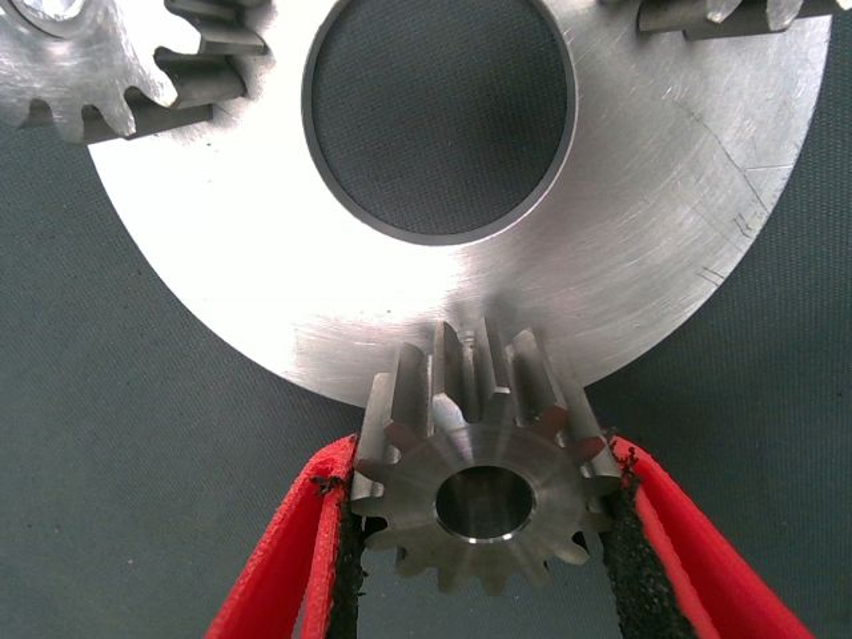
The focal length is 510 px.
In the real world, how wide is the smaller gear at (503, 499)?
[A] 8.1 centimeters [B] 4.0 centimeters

[B]

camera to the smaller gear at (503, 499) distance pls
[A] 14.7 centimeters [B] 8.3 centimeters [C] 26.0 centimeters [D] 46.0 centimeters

[B]

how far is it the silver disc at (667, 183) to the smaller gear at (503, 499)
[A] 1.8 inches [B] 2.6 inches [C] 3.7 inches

[B]

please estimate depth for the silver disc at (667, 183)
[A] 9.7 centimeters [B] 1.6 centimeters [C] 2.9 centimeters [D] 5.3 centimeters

[A]

